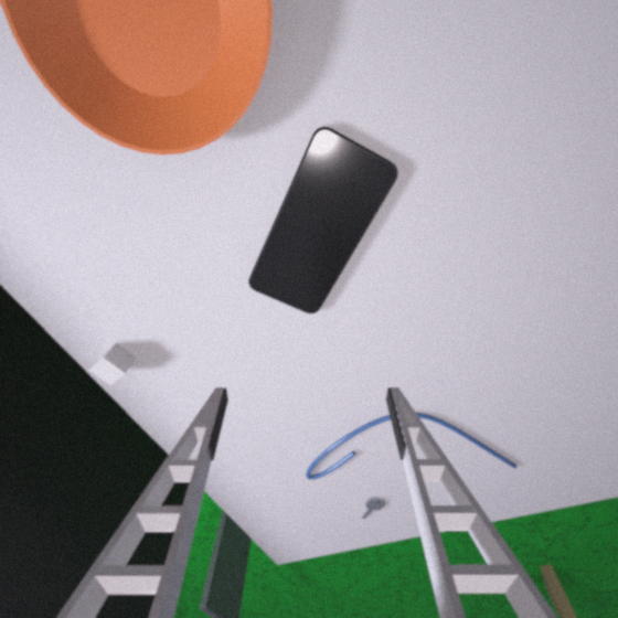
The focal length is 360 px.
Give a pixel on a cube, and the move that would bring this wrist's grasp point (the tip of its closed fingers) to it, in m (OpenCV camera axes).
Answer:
(113,363), offset (-0.190, 0.017, 0.197)

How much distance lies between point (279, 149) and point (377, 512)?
489mm

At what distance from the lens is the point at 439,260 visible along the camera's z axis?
31.1cm

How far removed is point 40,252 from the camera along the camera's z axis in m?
0.317

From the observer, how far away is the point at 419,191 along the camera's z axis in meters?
0.282

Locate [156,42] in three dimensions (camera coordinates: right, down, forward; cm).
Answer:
(-10.0, -17.4, 23.4)

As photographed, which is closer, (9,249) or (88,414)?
(9,249)

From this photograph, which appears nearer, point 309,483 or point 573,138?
point 573,138

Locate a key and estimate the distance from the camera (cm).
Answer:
(373,504), 49.3 cm

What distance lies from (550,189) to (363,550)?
249.6 centimetres

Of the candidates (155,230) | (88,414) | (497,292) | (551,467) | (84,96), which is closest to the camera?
(84,96)

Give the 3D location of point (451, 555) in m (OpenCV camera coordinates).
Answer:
(0.882, 1.523, 2.211)

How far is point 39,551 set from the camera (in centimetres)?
47.9

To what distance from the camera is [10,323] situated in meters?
0.548

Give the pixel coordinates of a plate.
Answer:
[148, 64]

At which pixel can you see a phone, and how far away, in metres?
[321, 220], 0.287 metres

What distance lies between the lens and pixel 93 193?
0.950 feet

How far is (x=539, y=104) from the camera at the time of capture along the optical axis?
250 millimetres

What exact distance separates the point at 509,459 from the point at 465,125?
1.287 ft

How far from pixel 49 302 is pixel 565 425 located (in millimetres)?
564

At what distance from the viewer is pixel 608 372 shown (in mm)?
369
